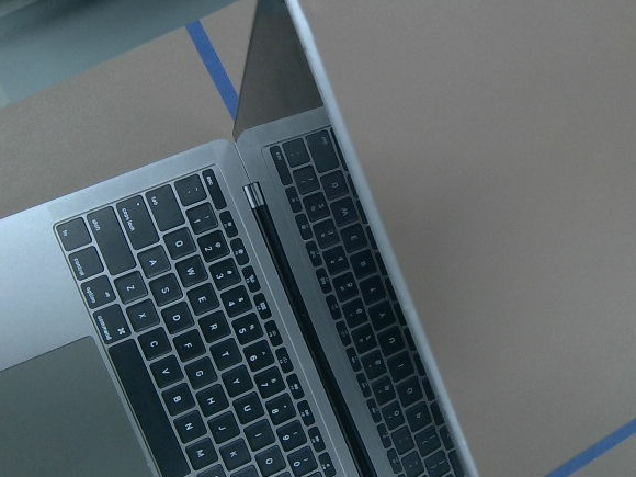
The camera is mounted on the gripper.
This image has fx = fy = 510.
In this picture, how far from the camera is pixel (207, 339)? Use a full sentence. Pixel (207, 339) appears at a camera distance of 12.0 in.
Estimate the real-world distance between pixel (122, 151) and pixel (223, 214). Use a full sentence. Measured point to point, pixel (122, 151) and pixel (223, 214) are 3.3 in apart.
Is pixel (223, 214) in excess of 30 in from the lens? No
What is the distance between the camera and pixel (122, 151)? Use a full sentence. The distance from the camera to pixel (122, 151) is 12.9 in.
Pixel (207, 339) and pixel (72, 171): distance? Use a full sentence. Pixel (207, 339) and pixel (72, 171) sit about 5.4 in from each other.
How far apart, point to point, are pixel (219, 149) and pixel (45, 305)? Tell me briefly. Straight-line distance, pixel (219, 149) to pixel (45, 305): 5.1 in.
